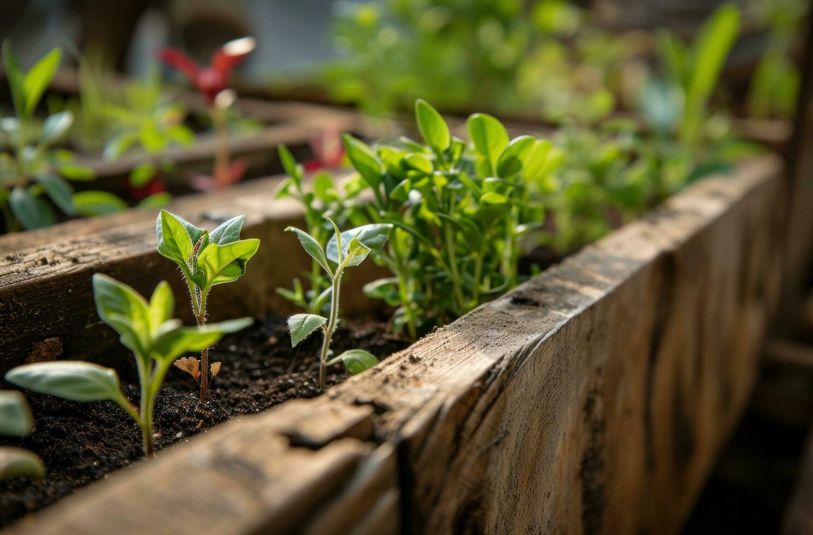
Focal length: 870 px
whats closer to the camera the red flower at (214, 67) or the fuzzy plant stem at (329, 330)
fuzzy plant stem
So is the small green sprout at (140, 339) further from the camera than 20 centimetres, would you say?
Yes.
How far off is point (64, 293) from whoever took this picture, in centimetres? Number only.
38.2
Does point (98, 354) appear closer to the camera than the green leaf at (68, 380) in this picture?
No.
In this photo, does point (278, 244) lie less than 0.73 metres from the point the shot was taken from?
Yes.
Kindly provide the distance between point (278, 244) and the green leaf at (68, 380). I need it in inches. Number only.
8.1
